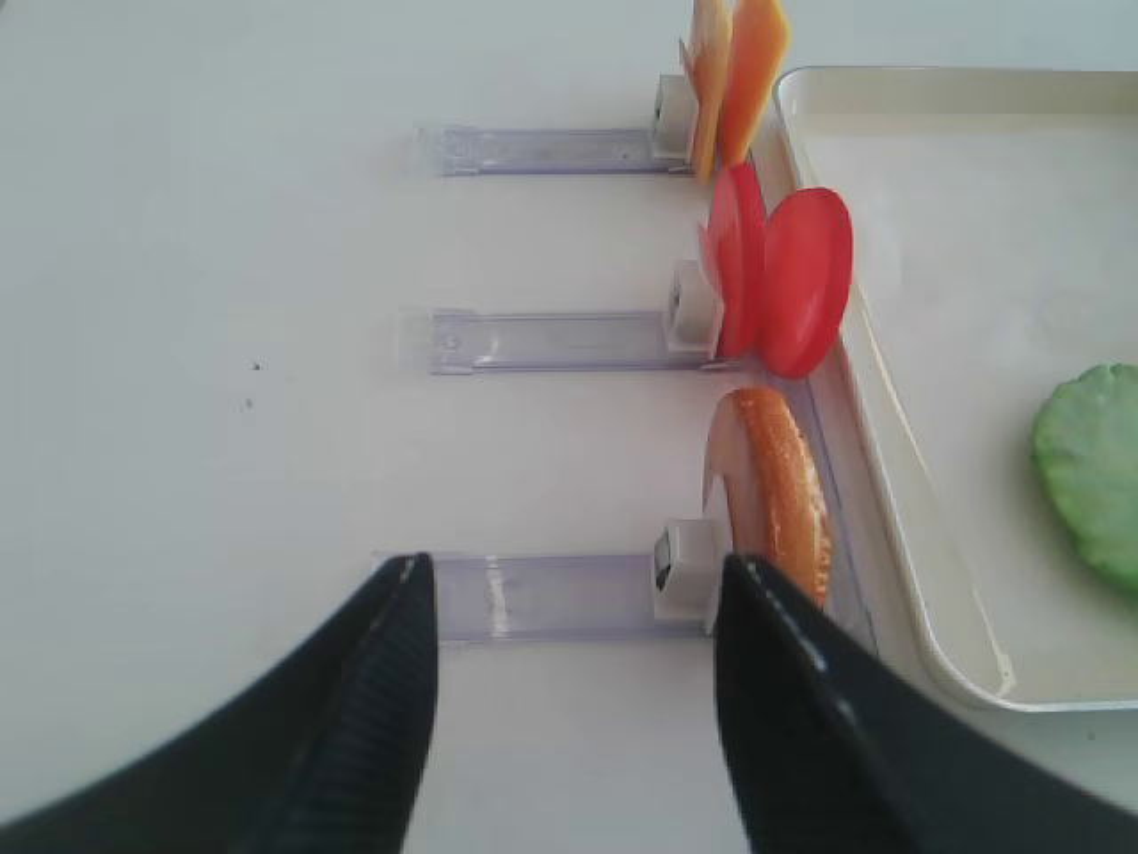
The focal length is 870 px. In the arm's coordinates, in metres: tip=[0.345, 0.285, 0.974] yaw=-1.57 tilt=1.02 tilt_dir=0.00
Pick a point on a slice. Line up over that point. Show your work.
Slice: at (1085, 443)
Where the gripper would land: (577, 851)
Error right in the image: about 0.206 m
Error up in the image: about 0.141 m
Image right, in the arm's axes = (cos(yaw), sin(yaw)) = (cos(-1.57), sin(-1.57)) = (0.001, -1.000)
Image up, in the arm's axes = (-sin(yaw), cos(yaw)) = (1.000, 0.001)
Move = error right * image right + error up * image up = 0.206 * (0.001, -1.000) + 0.141 * (1.000, 0.001) = (0.141, -0.206) m
Goal = tip + move = (0.345, 0.285) + (0.141, -0.206) = (0.486, 0.079) m
Distance to move = sqrt(0.141^2 + (-0.206)^2) = 0.250 m
Already lined up (within 0.02 m)? 0.250 >= 0.02, so no
